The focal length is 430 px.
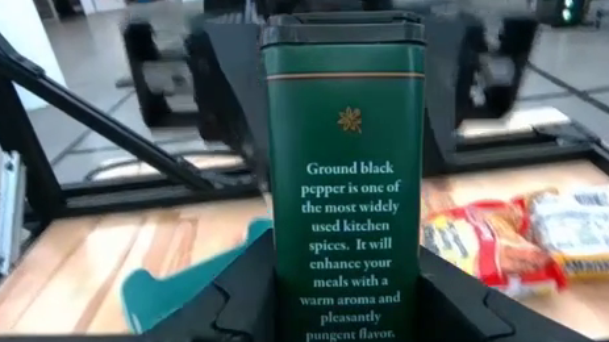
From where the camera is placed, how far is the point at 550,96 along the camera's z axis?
2.999 metres

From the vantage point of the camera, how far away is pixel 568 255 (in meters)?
0.367

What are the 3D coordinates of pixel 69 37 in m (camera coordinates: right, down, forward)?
(-2.790, -1.581, 5.043)

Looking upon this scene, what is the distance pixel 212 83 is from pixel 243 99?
0.037 metres

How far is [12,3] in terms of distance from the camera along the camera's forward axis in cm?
347.1

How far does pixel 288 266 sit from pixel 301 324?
0.011 m

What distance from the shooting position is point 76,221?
583 millimetres

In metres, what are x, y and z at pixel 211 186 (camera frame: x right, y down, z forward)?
(-0.126, 0.021, 0.575)

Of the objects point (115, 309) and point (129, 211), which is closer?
point (115, 309)

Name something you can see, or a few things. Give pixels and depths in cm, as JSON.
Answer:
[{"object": "black pepper tin", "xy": [343, 196], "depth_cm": 7.8}]

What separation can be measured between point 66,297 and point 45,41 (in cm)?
400.0

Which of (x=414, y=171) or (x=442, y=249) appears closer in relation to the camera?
(x=414, y=171)

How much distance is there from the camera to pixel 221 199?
1.901 feet

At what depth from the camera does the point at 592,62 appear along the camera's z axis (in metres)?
3.471

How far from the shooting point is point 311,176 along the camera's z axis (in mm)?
78

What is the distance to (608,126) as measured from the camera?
252.1 cm

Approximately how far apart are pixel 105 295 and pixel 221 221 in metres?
0.156

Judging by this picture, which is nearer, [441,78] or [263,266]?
[263,266]
